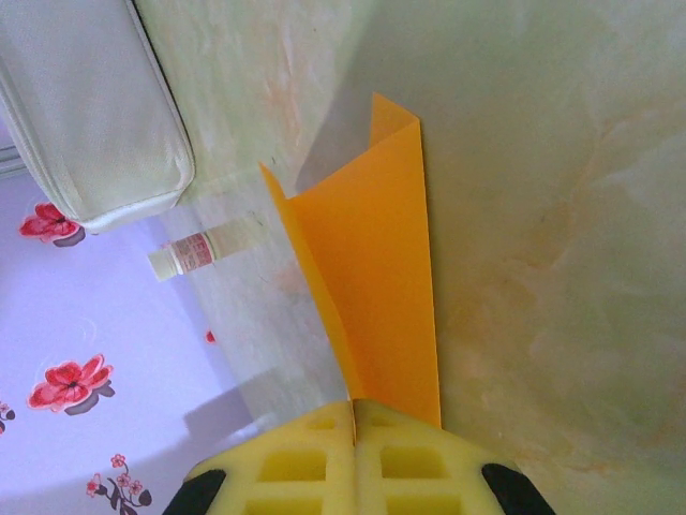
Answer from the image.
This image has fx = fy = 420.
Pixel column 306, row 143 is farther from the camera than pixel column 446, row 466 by 0.076m.
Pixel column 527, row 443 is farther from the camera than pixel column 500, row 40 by 0.035m.
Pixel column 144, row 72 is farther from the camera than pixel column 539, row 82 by 0.198m.
